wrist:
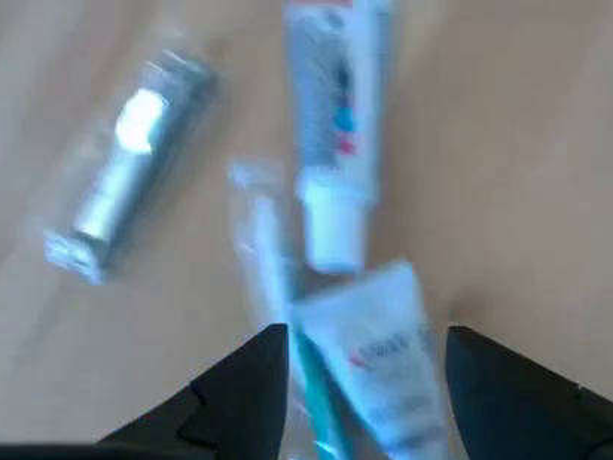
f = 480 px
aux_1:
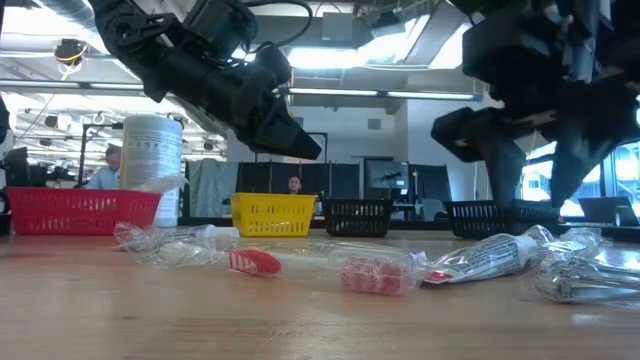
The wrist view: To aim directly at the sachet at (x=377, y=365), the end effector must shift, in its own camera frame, down.
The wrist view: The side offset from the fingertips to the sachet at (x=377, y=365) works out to 0.003 metres right.
